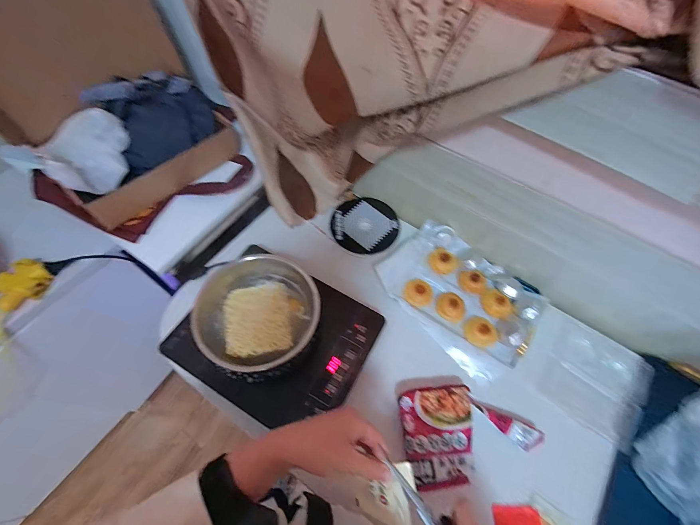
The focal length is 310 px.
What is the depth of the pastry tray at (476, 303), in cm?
71.0
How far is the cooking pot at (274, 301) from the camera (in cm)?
57.0
